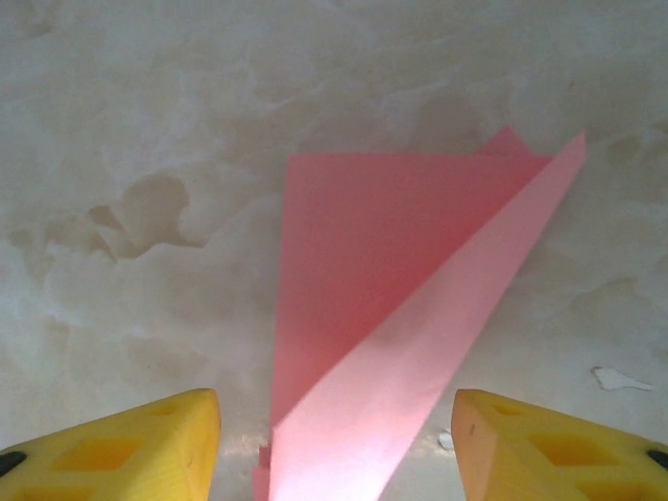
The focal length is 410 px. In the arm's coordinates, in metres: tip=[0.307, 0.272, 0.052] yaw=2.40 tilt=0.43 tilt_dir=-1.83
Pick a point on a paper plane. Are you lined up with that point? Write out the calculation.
Paper plane: pixel (355, 271)
Going straight down, the gripper lands at: (358, 363)
Error right in the picture ≈ -0.002 m
Error up in the picture ≈ 0.028 m
Picture right, in the arm's axes = (cos(yaw), sin(yaw)) = (cos(2.40), sin(2.40)) = (-0.737, 0.675)
Picture up, in the arm's axes = (-sin(yaw), cos(yaw)) = (-0.675, -0.737)
Move = error right × picture right + error up × picture up = -0.002 × (-0.737, 0.675) + 0.028 × (-0.675, -0.737) = (-0.017, -0.022) m
Goal = tip + move = (0.307, 0.272) + (-0.017, -0.022) = (0.290, 0.250) m
Length of the move = √((-0.017)² + (-0.022)²) = 0.028 m
Lined up (within 0.02 m)? 0.028 ≥ 0.02, so no
